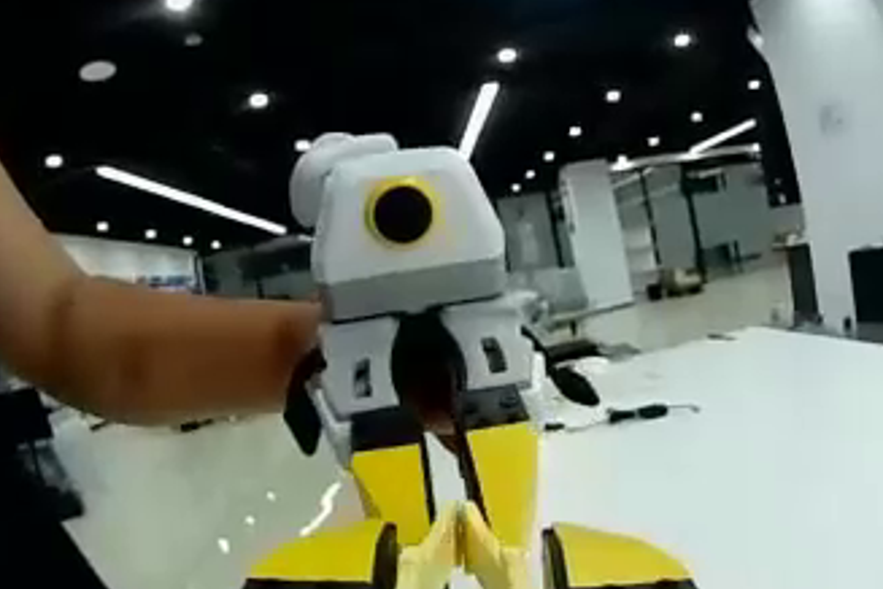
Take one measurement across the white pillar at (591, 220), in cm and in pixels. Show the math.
Physical span ≈ 145.0 cm
Edge pixels: (580, 163), (609, 306)
Span in the image = sqrt((609 - 580)^2 + (306 - 163)^2) = 146 px
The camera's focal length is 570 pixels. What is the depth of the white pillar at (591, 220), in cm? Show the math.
Distance = focal length * physical span / span in the image = 570 * 145.0 / 146 = 566.1 cm
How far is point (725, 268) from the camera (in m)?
5.327
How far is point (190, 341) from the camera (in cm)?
31.0
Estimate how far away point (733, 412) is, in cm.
108.1
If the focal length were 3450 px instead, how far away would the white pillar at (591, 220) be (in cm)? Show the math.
Distance = focal length * physical span / span in the image = 3450 * 145.0 / 146 = 3426.4 cm
